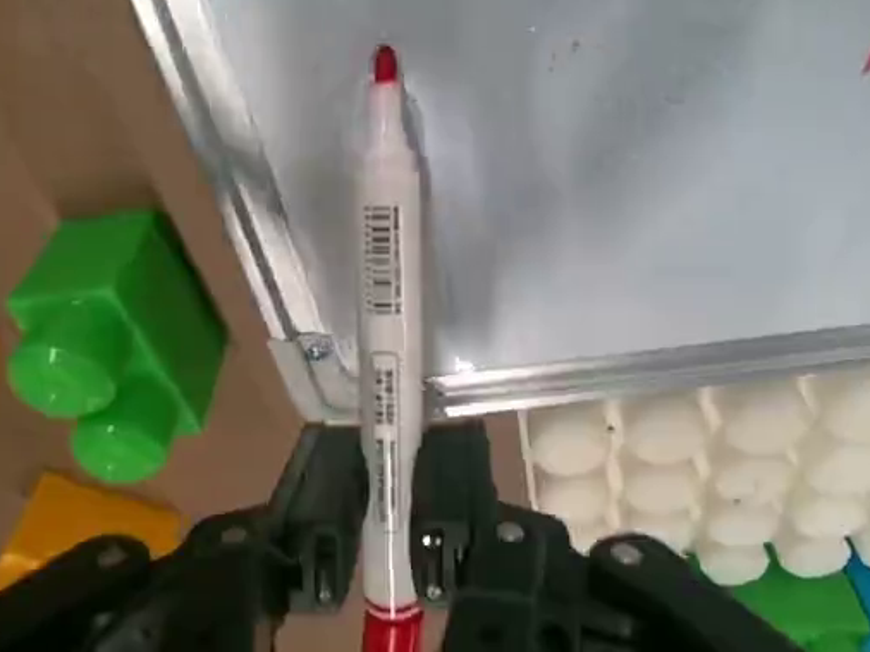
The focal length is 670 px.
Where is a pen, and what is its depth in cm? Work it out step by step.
Location: (391, 377)
Opposite edges: (359, 348), (420, 348)
Size in the image = 420 - 359 = 61 px
Real size ~ 1.2 cm
Distance from the camera = focal length * real size / size in the image = 670 * 1.2 / 61 = 13.2 cm
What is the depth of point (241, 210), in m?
0.166
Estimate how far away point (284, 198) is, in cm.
16.7
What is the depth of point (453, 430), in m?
0.139
